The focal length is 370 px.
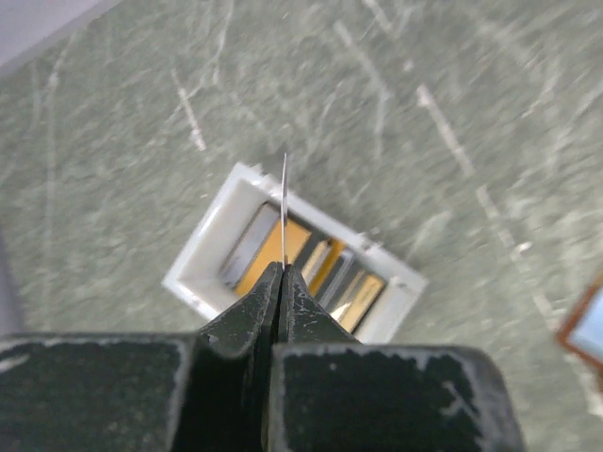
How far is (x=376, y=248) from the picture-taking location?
0.272 m

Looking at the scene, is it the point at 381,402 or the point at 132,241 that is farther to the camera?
the point at 132,241

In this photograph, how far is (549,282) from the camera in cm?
31.5

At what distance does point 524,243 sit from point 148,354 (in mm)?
358

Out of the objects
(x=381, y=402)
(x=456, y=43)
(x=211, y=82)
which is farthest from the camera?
(x=211, y=82)

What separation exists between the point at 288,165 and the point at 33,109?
34.1 cm

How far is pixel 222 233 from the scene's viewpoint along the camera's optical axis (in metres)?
0.327

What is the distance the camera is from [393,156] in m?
0.354

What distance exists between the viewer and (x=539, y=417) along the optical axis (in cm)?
30.6

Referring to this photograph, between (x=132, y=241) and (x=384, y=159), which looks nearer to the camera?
(x=384, y=159)

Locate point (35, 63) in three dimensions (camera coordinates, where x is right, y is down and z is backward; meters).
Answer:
(-0.336, -0.209, -0.462)

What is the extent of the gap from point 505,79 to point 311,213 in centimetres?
22.8

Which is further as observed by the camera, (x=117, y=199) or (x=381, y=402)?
(x=117, y=199)

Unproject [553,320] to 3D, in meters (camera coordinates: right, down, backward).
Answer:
(0.215, 0.079, -0.311)

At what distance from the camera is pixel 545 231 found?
0.319 meters

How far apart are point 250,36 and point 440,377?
1.432 ft

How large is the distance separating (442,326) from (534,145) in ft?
0.598

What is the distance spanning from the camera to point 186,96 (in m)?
0.410

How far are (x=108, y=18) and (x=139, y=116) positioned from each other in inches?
5.45

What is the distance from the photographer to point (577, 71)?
327 millimetres

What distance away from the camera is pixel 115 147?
42.3cm

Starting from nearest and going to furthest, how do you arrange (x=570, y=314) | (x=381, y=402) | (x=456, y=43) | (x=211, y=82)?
(x=381, y=402), (x=570, y=314), (x=456, y=43), (x=211, y=82)

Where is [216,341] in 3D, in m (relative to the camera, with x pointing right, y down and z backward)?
(-0.017, 0.023, -0.073)
